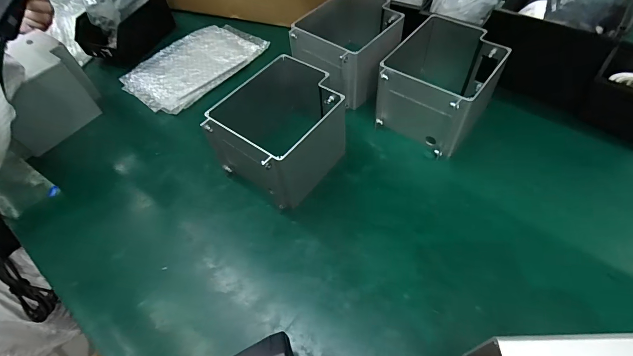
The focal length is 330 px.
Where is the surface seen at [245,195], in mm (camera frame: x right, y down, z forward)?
(-98, 25, 456)

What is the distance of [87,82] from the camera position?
1.834ft

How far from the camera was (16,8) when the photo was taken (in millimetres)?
447

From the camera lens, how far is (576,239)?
15.16 inches

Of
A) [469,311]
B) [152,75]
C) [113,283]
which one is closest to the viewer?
[469,311]

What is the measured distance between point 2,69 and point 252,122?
13.01 inches

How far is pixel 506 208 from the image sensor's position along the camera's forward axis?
0.415 metres

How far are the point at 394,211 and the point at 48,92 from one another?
576mm

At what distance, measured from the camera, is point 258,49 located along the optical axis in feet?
2.056

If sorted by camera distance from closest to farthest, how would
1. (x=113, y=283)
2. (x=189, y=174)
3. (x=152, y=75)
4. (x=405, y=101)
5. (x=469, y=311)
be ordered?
(x=469, y=311)
(x=113, y=283)
(x=405, y=101)
(x=189, y=174)
(x=152, y=75)

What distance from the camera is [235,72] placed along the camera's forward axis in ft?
1.988

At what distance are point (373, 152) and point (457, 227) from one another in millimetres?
153

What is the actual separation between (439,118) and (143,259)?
41.3cm

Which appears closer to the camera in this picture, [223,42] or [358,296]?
[358,296]

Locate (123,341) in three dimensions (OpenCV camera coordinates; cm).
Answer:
(-20.1, 17.1, 34.4)

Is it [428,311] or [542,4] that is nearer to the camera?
[428,311]

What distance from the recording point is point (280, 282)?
0.381 m

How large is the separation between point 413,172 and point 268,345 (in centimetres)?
28.7

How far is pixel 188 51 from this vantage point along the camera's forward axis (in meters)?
0.646

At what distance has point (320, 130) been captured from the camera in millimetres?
397

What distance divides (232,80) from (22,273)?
467 millimetres

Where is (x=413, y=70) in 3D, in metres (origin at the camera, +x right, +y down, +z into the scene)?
(0.169, -0.186, 0.571)

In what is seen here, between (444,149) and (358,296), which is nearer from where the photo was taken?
(358,296)
